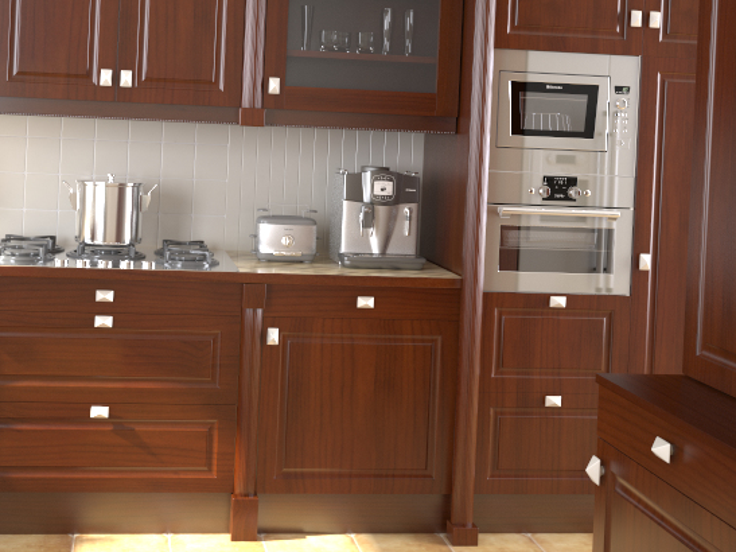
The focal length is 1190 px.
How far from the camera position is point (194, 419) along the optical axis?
366 cm

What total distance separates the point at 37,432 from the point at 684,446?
214cm

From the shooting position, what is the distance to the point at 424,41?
3772mm

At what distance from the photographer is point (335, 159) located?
4224 millimetres

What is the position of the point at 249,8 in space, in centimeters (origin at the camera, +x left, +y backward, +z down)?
(37, -362, -83)

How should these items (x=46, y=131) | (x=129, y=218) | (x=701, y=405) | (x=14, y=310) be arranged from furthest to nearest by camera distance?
(x=46, y=131) → (x=129, y=218) → (x=14, y=310) → (x=701, y=405)

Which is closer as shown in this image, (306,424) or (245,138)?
(306,424)

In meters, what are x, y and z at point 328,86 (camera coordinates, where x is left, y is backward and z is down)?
(0.12, -3.73, -0.60)

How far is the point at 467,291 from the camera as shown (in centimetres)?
371

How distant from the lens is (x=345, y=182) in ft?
12.7

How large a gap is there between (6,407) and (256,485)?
79 cm

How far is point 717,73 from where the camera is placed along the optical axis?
2.28 metres

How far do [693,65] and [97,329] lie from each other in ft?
6.72

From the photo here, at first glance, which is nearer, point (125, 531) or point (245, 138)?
point (125, 531)

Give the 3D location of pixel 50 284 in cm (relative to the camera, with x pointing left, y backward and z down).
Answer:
(95, -352, 3)

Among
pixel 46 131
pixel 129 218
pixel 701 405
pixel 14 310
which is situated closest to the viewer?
pixel 701 405

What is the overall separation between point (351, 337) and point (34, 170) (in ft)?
4.13

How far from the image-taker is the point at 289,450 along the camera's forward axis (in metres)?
3.73

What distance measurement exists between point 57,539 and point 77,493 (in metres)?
0.14

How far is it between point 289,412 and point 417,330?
468mm

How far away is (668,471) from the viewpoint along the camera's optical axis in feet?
6.98

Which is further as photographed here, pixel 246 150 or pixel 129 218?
pixel 246 150

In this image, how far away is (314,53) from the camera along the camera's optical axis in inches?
146
